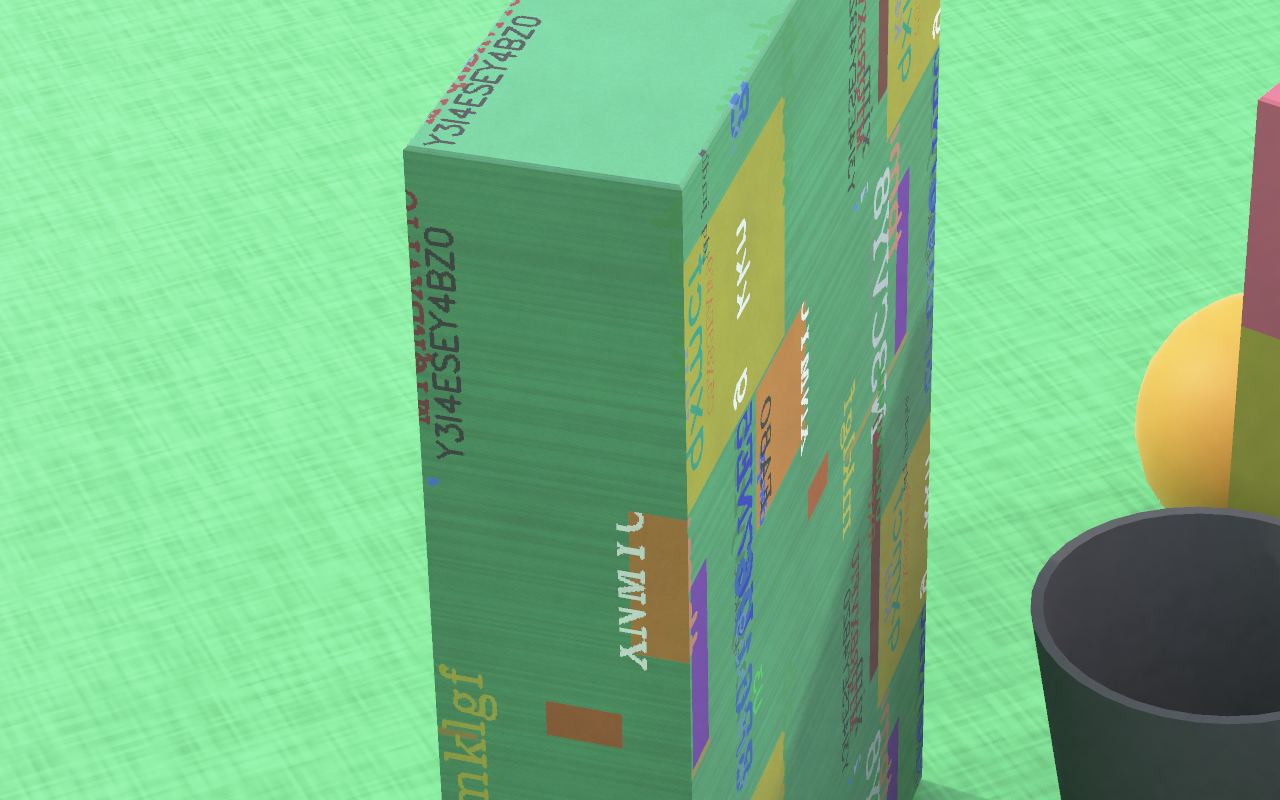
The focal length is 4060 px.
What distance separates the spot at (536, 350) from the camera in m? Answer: It's 0.770 metres away.
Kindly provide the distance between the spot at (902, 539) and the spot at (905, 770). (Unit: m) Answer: Around 0.078 metres, point to point.
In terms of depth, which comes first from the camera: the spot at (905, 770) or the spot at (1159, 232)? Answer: The spot at (905, 770) is the nearer one.
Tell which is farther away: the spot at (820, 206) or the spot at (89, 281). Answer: The spot at (89, 281) is the farther one.
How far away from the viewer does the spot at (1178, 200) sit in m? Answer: Close to 1.297 metres.
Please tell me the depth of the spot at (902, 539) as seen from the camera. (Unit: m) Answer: Around 0.983 metres.
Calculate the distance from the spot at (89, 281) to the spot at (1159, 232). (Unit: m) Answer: About 0.337 metres, straight-line.
